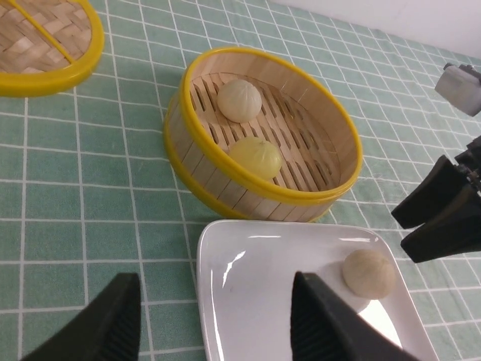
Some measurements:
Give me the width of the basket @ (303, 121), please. 19.9 cm
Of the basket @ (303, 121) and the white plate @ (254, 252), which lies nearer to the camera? the white plate
